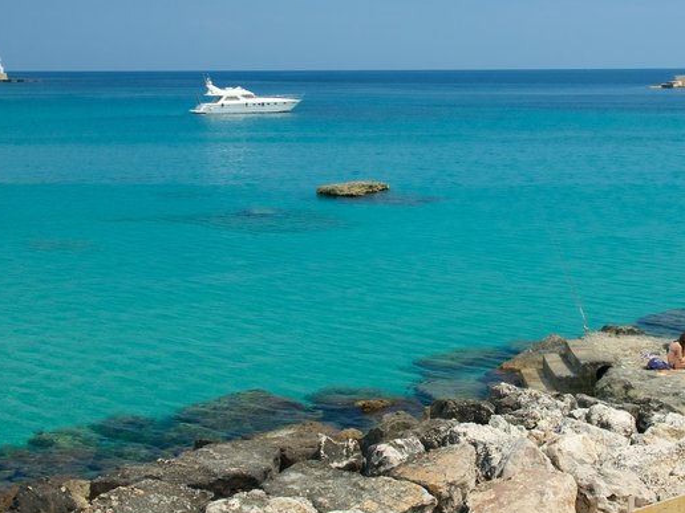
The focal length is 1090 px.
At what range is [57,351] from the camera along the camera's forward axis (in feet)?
75.9

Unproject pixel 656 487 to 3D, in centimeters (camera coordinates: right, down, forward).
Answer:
(376, 278, 1284)

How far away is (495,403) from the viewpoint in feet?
55.7

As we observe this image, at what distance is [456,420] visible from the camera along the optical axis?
15434mm

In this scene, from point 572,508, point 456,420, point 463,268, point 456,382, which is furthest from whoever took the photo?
point 463,268

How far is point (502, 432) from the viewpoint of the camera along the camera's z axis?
46.6 feet

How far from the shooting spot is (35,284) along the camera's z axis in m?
29.8

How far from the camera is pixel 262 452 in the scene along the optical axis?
1443cm

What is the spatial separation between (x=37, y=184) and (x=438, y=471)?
42.6 metres

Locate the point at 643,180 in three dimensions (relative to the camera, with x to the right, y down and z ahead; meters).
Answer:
(14.62, -3.69, 52.14)

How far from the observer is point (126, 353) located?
2293cm

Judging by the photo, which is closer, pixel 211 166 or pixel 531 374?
pixel 531 374

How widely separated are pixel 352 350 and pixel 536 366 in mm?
3963

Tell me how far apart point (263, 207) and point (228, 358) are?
2238 centimetres

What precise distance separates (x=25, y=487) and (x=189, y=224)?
1066 inches

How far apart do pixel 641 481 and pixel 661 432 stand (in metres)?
2.05

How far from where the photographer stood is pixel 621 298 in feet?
89.1

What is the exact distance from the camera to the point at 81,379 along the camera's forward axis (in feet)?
69.3

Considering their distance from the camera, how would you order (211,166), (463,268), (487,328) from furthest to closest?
(211,166), (463,268), (487,328)

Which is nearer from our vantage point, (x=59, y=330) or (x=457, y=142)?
(x=59, y=330)

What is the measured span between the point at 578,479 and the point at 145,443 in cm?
799

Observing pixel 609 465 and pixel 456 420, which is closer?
pixel 609 465

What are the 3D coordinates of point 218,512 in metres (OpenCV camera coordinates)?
(-1.24, 2.60, 11.29)
